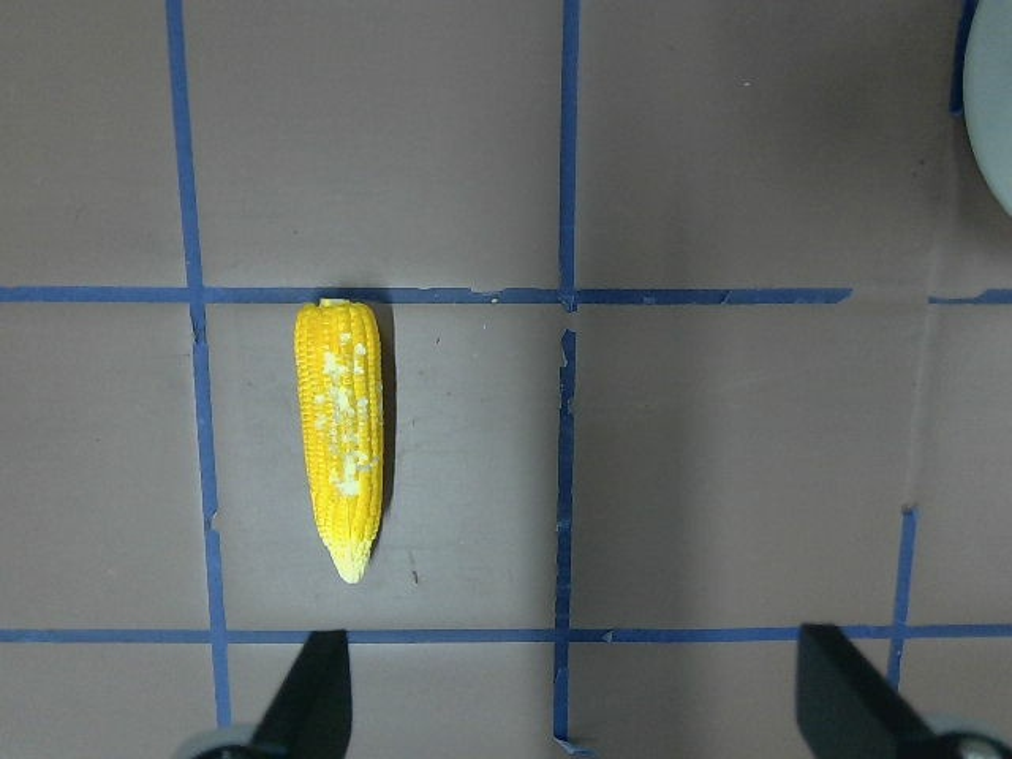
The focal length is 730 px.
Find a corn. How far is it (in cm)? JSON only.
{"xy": [336, 331], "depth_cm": 42.9}
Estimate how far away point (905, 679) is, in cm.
52.9
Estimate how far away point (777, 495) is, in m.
0.502
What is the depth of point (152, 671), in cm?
51.7
